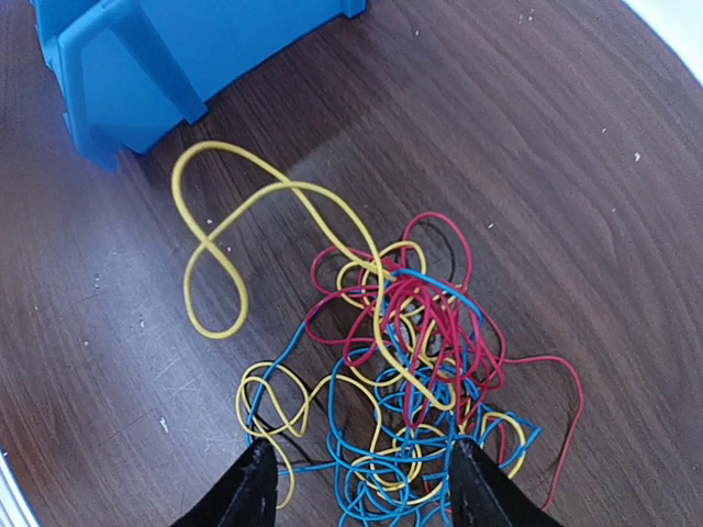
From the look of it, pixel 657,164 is 0.207 m from the camera.
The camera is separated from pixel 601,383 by 0.181 m.
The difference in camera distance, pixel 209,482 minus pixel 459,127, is -0.035 m.
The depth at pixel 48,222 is 0.213 m.
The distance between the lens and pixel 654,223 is 0.198 m.
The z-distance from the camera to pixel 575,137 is 0.211 m.
